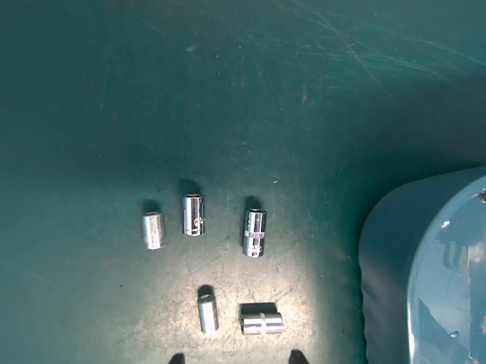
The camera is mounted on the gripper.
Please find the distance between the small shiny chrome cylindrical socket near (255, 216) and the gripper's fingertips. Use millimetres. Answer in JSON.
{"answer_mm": 81}
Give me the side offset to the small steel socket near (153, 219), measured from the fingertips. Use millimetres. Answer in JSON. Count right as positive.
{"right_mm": -48}
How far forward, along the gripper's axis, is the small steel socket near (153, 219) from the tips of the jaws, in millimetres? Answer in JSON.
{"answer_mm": 74}
